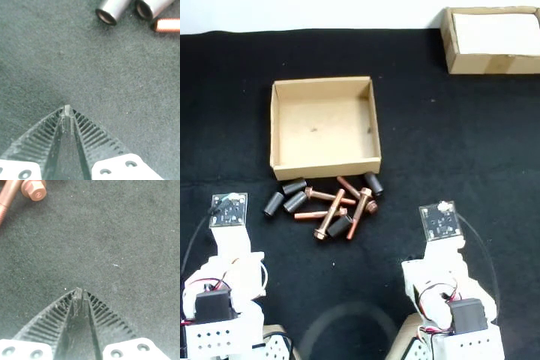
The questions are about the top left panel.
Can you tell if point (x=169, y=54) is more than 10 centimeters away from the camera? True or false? true
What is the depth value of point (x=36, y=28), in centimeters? 14.7 centimeters
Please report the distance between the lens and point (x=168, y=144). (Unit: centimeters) 15.9 centimeters
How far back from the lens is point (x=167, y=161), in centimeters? 16.0 centimeters
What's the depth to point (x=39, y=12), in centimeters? 14.6 centimeters
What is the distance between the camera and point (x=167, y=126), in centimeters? 15.8 centimeters
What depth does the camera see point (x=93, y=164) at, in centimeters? 8.2 centimeters
